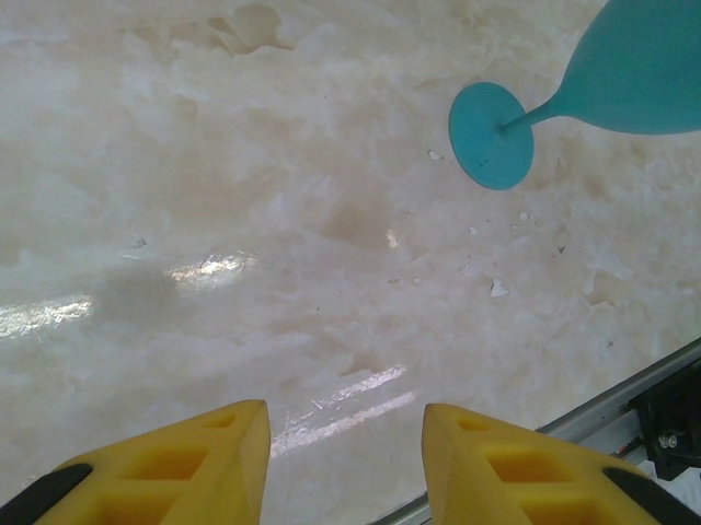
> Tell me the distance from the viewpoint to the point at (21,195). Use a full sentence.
The distance from the camera to the point at (21,195) is 0.180 m.
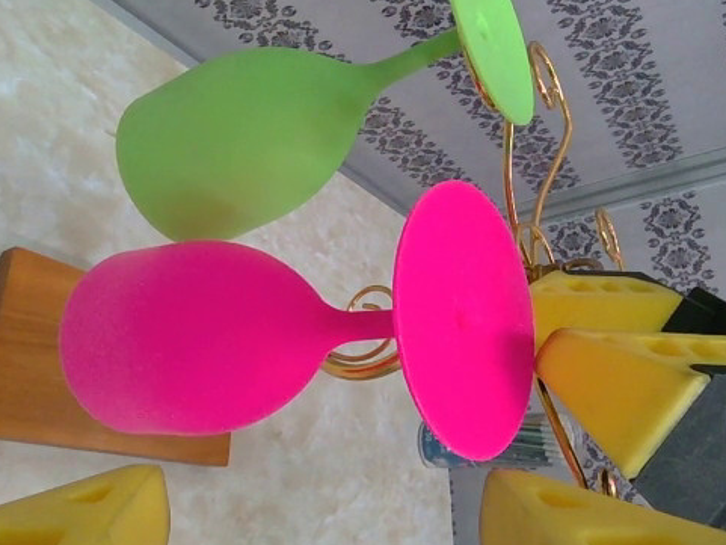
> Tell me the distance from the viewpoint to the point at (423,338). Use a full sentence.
The distance from the camera to the point at (423,338) is 0.147 m.
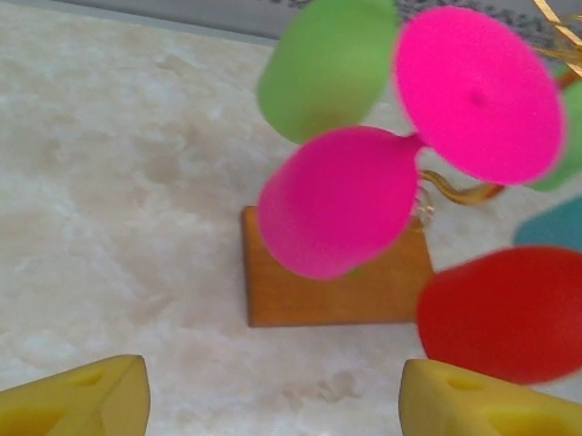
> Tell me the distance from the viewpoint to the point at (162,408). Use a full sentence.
The distance from the camera to the point at (162,408) is 0.400 m.
